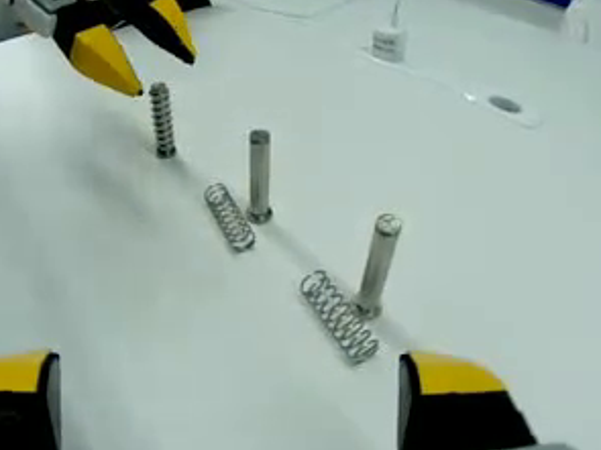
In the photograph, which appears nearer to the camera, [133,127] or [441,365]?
[441,365]

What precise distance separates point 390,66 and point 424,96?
0.298 ft

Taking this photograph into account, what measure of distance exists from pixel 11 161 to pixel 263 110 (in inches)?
9.03

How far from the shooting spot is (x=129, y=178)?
28.9 centimetres

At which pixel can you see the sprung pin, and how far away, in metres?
[161,121], 0.294 metres

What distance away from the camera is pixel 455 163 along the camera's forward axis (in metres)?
0.331

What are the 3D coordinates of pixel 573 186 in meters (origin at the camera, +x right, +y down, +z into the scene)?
(0.236, -0.022, 0.316)

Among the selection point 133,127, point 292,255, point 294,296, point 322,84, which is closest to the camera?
point 294,296

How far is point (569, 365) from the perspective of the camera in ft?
0.617

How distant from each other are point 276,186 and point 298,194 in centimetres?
1.7

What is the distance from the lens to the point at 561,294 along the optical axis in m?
0.227

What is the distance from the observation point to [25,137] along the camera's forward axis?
1.068 feet

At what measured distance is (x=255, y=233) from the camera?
25.7 centimetres

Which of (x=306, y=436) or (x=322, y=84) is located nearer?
(x=306, y=436)

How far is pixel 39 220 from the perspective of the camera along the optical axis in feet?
0.803

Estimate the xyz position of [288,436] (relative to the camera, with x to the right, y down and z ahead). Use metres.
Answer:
(-0.002, 0.088, 0.163)

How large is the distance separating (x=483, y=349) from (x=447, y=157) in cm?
18.3

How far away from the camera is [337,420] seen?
17.0 cm
